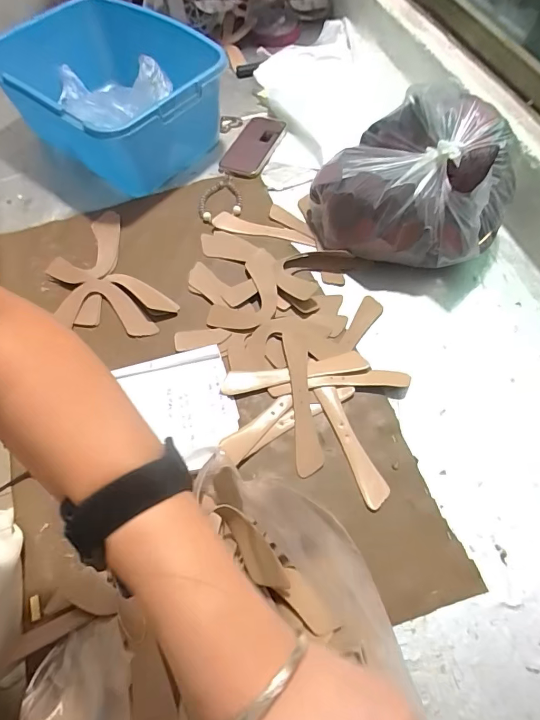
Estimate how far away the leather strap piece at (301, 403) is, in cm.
55.2
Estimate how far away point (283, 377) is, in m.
0.560
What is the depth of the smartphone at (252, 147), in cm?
77.4
